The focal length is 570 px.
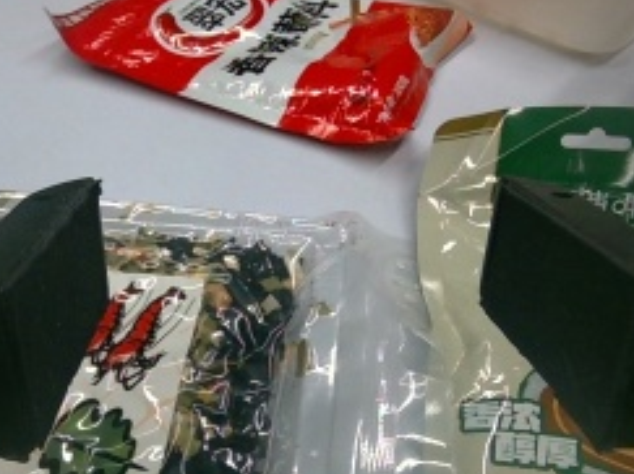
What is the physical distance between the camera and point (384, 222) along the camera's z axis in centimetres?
24.7

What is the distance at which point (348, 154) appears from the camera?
276mm

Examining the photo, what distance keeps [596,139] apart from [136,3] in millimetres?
271

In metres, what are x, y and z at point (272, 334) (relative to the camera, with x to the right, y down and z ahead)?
(-0.016, 0.033, 0.193)

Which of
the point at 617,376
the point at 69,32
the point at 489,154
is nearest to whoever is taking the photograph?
the point at 617,376

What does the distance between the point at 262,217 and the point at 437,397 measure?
96 millimetres

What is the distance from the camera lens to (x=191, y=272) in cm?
20.7

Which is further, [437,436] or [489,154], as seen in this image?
[489,154]

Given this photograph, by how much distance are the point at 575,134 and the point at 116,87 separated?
0.756ft

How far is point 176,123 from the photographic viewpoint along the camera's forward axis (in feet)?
0.937

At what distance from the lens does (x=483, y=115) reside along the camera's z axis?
25.7 centimetres

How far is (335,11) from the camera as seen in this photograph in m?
0.359

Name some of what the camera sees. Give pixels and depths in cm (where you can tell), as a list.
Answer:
- clear bag (204, 358)
- pouch (609, 149): 23.3 cm

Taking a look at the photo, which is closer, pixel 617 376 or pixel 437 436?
pixel 617 376

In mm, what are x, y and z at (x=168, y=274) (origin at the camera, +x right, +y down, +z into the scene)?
(-55, 14, 204)

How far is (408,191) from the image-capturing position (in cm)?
26.1

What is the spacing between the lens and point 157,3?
348 mm

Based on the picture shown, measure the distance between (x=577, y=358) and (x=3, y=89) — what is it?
1.038ft
